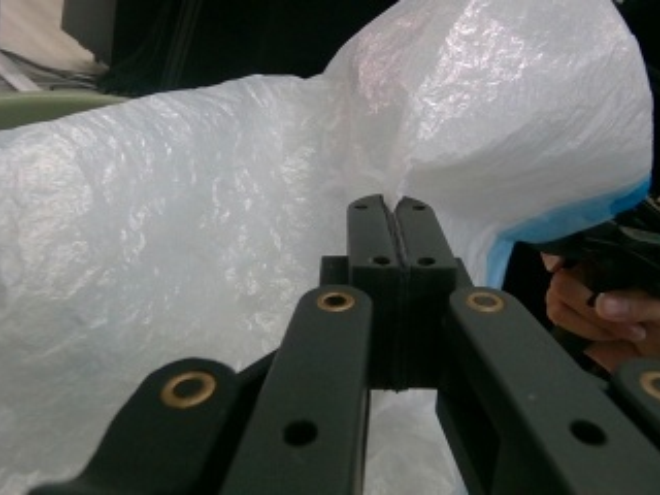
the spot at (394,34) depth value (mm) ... 150
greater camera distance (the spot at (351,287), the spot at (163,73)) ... spot at (163,73)
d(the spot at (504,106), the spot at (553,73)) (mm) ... 21
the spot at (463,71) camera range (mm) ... 125
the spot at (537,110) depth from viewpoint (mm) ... 122
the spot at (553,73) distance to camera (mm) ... 126
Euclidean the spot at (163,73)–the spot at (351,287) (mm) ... 1754
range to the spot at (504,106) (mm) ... 121
